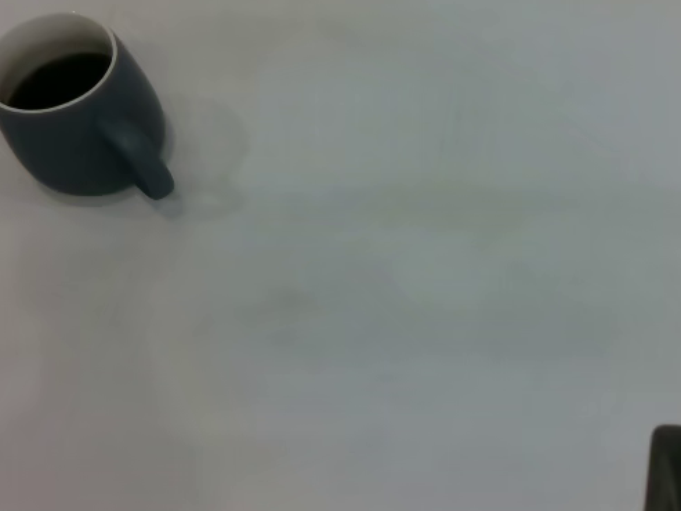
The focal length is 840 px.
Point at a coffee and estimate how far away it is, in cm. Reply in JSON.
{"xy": [66, 78], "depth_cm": 53.2}
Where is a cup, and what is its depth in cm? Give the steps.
Pixel: (76, 108)
Edges: (82, 17), (82, 195)
Apparent size = 195 − 17 = 178 px
Real size ≈ 11.2 cm
Distance = focal length × real size / apparent size = 840 × 11.2 / 178 = 52.9 cm
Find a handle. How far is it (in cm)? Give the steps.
Pixel: (152, 174)
Edges: (114, 120), (165, 196)
Apparent size = √((165 − 114)² + (196 − 120)²) = 92 px
Real size ≈ 5.8 cm
Distance = focal length × real size / apparent size = 840 × 5.8 / 92 = 53.0 cm
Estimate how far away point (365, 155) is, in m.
0.57
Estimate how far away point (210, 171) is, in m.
0.57
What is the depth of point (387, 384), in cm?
49.3
